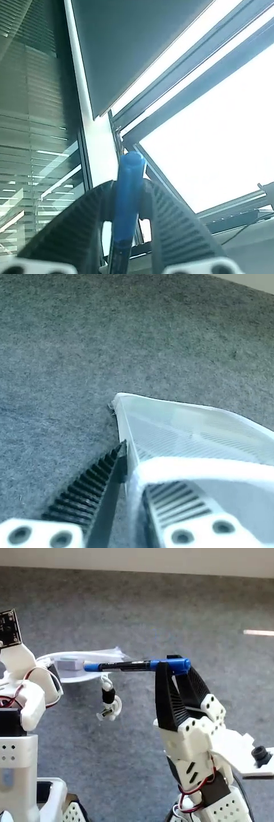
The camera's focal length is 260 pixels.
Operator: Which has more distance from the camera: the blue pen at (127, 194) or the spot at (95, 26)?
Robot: Farther: the spot at (95, 26)
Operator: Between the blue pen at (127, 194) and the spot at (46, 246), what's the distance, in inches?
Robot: roughly 1.7 inches
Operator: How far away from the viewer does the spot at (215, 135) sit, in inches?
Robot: It's about 36.2 inches away.
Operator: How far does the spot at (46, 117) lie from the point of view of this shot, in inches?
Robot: Estimated at 37.2 inches.
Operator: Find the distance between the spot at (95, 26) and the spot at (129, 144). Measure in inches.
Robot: 20.3 inches or so.
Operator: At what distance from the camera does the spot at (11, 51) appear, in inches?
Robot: Somewhere near 39.3 inches.
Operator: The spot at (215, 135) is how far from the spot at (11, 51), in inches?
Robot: roughly 32.8 inches
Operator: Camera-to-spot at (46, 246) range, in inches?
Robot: 3.3 inches, roughly.
